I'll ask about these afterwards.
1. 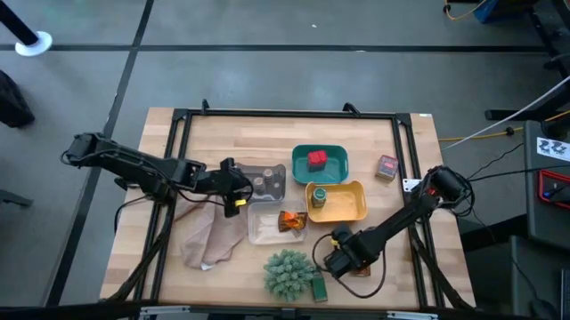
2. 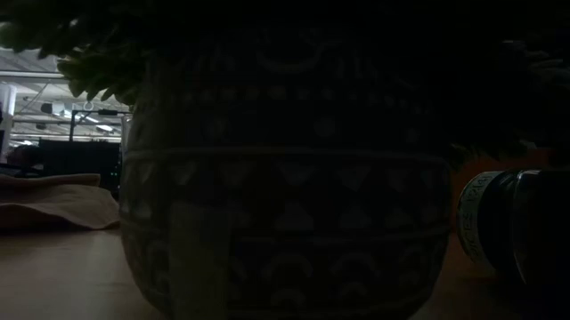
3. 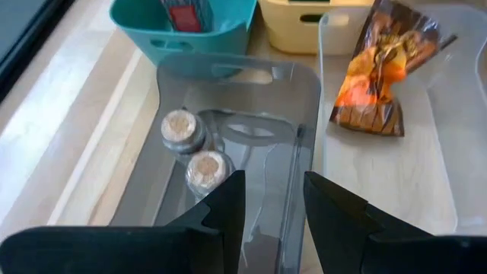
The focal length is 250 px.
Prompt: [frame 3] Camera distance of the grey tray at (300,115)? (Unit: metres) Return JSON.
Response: {"value_m": 0.262}

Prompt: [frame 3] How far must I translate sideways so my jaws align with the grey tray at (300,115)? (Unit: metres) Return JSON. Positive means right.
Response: {"right_m": 0.047}

